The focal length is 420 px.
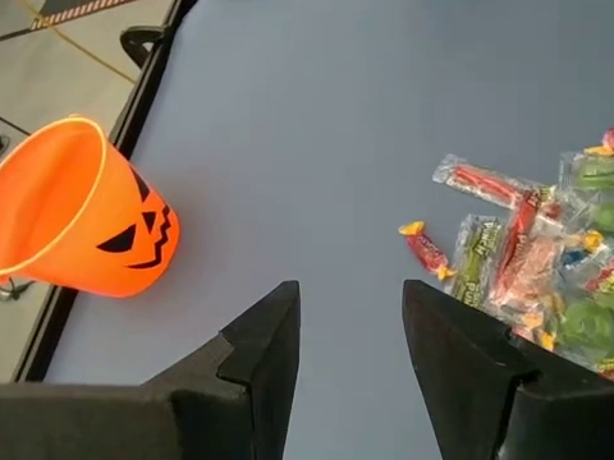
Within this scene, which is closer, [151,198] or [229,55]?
[151,198]

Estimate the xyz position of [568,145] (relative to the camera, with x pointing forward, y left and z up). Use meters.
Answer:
(0.308, -0.198, 0.064)

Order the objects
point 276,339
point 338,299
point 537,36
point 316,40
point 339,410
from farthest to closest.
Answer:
point 316,40
point 537,36
point 338,299
point 339,410
point 276,339

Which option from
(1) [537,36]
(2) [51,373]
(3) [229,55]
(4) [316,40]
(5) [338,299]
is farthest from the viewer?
(3) [229,55]

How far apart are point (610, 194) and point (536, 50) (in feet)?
0.518

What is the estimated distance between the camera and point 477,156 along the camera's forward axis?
0.332 metres

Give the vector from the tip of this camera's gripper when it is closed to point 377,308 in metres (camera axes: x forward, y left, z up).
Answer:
(0.198, -0.041, -0.038)

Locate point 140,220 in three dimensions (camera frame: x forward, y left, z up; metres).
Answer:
(0.362, 0.145, 0.008)

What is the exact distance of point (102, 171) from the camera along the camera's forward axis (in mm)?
322

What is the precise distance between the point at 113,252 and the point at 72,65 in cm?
296.2

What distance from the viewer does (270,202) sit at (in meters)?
0.394

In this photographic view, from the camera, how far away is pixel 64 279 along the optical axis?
0.340 metres

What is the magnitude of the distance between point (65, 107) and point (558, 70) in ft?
9.153

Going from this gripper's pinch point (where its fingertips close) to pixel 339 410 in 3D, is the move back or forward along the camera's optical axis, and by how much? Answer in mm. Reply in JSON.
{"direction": "forward", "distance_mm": 176}

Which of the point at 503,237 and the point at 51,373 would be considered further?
the point at 51,373

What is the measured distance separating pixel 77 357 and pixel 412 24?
0.474 meters

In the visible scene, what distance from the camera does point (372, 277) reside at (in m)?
0.320

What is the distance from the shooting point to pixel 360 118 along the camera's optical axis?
0.398 m

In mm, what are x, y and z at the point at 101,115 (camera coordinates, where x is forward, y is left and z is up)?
(2314, 1139, 635)

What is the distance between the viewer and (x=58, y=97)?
2.597 m

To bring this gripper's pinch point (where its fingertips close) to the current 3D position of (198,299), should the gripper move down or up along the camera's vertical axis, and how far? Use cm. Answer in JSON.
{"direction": "down", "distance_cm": 4.3}

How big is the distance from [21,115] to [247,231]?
2969 millimetres

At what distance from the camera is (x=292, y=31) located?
0.502 metres

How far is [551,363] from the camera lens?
6.3 centimetres

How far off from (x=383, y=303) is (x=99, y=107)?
98.86 inches

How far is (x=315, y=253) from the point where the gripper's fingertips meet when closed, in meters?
0.241
